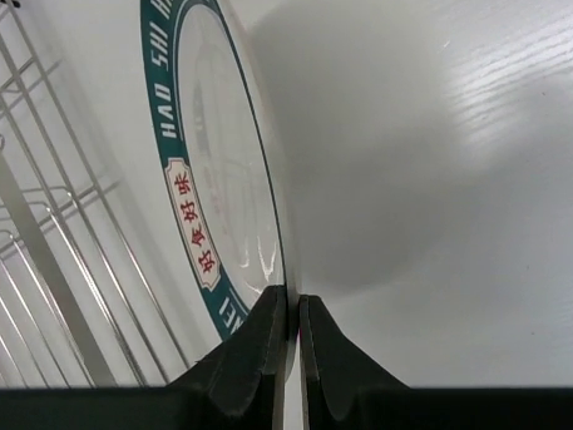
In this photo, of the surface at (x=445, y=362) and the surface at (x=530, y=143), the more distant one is the surface at (x=445, y=362).
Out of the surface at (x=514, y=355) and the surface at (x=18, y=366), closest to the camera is the surface at (x=514, y=355).
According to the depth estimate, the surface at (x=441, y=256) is 29.9 centimeters from the camera.
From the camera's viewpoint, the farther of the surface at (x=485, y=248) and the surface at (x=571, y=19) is the surface at (x=485, y=248).
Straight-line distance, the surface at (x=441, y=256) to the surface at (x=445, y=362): 7.1 centimeters.
